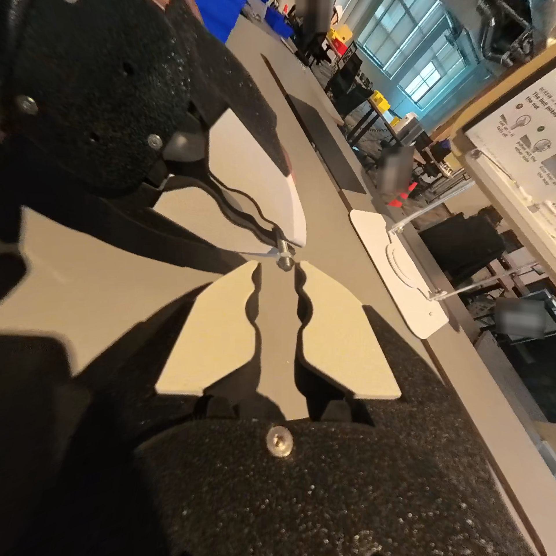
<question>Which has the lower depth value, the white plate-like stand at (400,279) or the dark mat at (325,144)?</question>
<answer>The white plate-like stand, by the look of it.</answer>
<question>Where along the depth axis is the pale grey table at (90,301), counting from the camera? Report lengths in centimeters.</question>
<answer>Roughly 13.6cm.</answer>
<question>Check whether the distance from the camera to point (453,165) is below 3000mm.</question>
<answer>Nope.</answer>
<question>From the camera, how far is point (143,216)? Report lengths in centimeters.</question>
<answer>I'd say 12.5cm.</answer>
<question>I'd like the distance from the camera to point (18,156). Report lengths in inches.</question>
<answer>Estimated at 5.9in.</answer>
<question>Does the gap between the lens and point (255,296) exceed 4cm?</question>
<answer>Yep.</answer>
